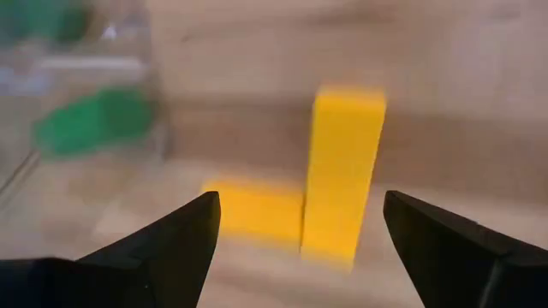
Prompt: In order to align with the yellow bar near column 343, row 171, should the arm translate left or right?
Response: right

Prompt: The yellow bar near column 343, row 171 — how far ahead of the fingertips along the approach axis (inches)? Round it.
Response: 1 inch

